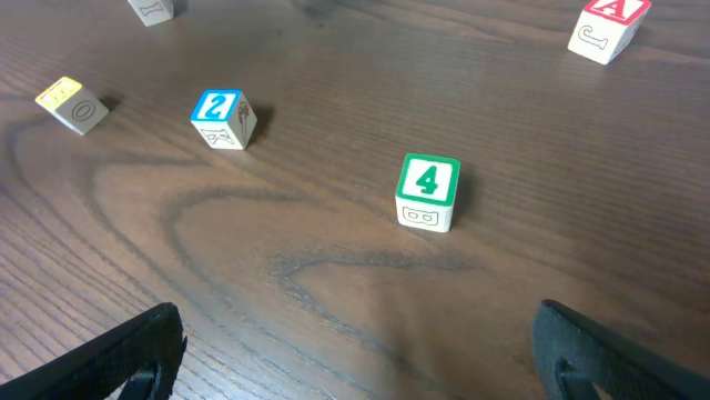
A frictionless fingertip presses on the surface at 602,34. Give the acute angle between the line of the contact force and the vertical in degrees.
88 degrees.
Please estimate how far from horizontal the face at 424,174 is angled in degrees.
1 degree.
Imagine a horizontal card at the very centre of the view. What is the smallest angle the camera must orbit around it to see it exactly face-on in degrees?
31 degrees.
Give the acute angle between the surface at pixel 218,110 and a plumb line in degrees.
90 degrees.
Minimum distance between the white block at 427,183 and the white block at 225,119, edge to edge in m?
0.118 m.
